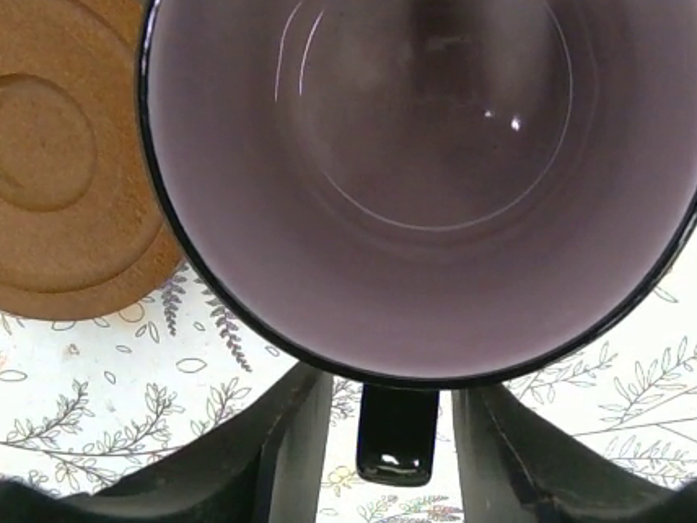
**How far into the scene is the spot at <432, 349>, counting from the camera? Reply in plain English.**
Depth: 10.4 cm.

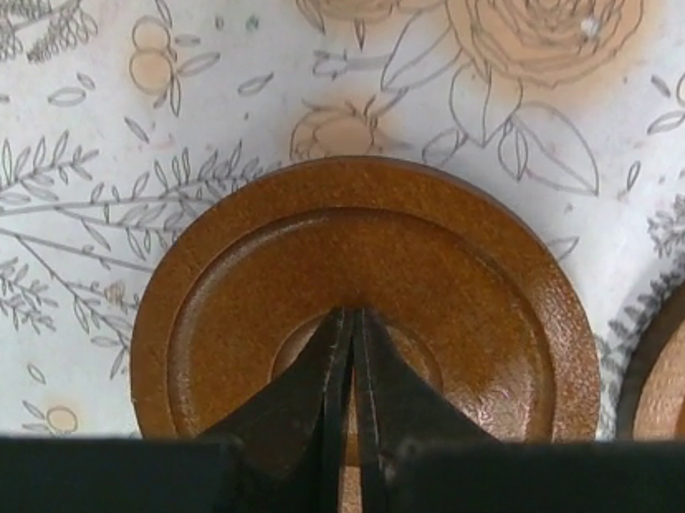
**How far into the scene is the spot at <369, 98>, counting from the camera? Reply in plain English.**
Depth: 14.1 cm.

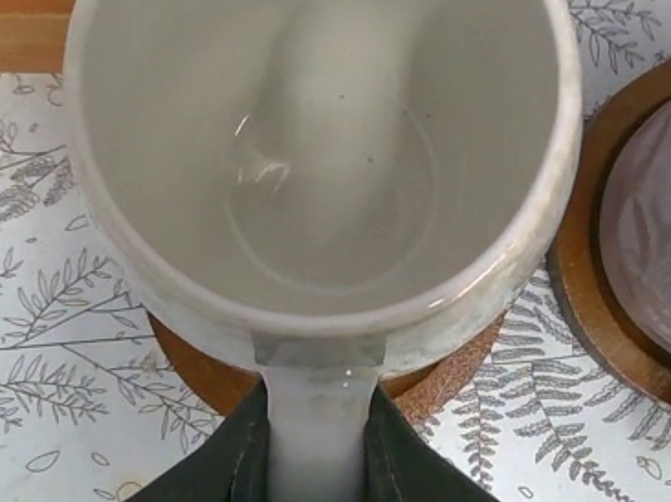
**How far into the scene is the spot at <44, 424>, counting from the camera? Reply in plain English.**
Depth: 21.8 cm.

